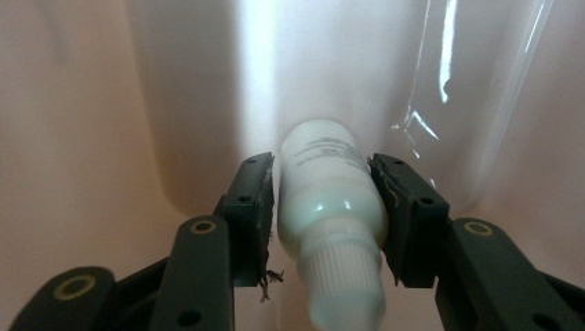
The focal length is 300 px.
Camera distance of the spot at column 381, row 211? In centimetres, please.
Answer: 7.8 cm
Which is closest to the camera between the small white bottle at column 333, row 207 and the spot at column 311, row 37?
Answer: the small white bottle at column 333, row 207
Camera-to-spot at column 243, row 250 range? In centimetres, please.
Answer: 7.7 cm
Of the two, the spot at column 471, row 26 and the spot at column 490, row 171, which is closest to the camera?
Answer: the spot at column 471, row 26
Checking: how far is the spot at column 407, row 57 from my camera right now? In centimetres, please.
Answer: 10.8 cm
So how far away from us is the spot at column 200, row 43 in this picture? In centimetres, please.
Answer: 10.7 cm
